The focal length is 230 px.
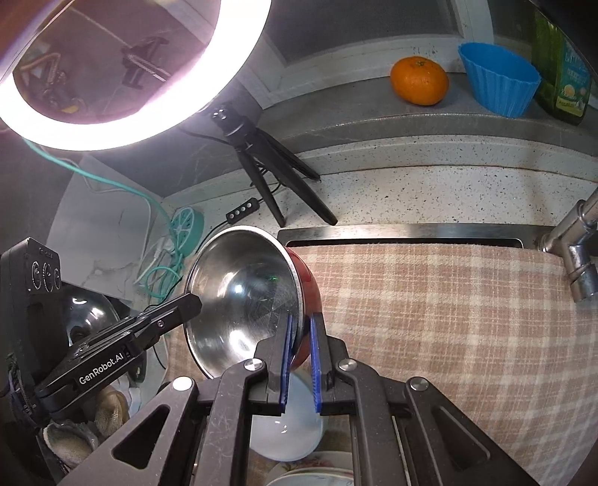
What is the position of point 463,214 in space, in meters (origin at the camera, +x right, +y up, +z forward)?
(0.207, 0.058, 0.236)

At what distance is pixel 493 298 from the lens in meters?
0.168

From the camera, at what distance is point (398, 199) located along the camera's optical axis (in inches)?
11.25

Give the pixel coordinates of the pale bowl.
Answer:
(288, 430)

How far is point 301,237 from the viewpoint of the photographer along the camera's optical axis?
1.102 ft

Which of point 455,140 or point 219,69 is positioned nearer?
point 219,69

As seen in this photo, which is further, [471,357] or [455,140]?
[455,140]

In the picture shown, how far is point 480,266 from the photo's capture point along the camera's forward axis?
0.600 feet

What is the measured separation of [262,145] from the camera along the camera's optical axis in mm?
217

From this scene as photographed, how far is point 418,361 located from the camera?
18.7 cm

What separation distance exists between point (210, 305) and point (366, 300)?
0.154 meters

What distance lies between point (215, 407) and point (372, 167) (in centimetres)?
34.3

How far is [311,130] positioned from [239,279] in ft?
0.769

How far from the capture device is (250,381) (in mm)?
71

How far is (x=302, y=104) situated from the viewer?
12.54 inches

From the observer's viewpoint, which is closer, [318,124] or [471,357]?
[471,357]

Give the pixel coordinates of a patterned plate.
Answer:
(318,471)

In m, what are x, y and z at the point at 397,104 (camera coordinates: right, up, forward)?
(0.126, 0.202, 0.232)

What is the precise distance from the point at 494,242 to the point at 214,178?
49.0cm
